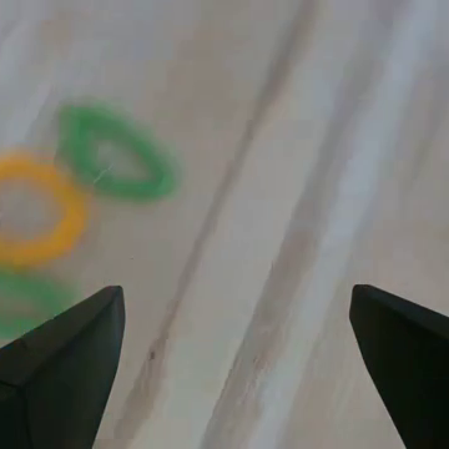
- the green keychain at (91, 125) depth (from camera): 183 mm
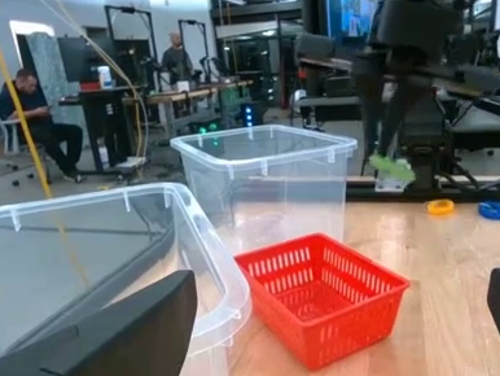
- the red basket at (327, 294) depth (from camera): 446 mm
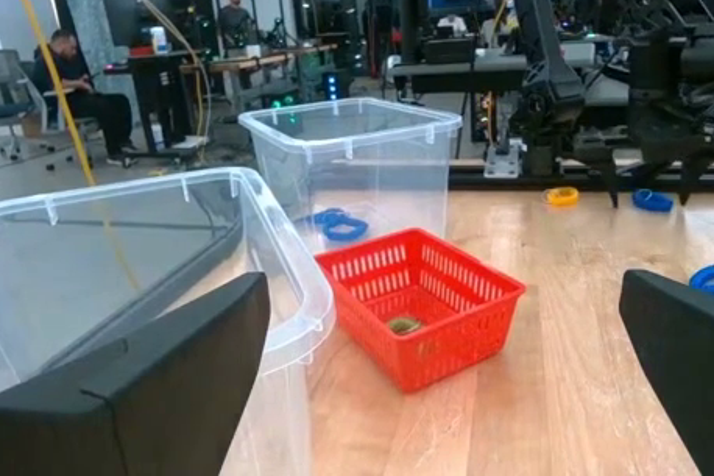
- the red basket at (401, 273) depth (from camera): 461 mm
